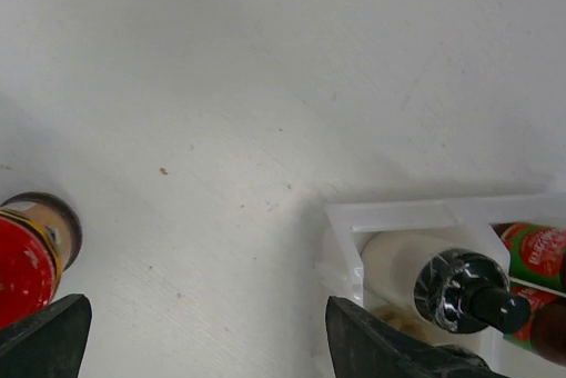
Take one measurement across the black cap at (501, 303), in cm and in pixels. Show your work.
Real size ≈ 2.4 cm
Edge pixels: (489, 325), (508, 291)
Size in the image = √((508 − 489)² + (325 − 291)²) = 39 px
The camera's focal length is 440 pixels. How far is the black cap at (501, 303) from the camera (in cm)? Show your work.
Depth = focal length × real size / size in the image = 440 × 2.4 / 39 = 27.1 cm
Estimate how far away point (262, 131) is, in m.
0.355
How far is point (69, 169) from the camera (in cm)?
33.6
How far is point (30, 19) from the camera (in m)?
0.308
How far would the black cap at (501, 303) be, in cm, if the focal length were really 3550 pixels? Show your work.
Depth = focal length × real size / size in the image = 3550 × 2.4 / 39 = 218.5 cm
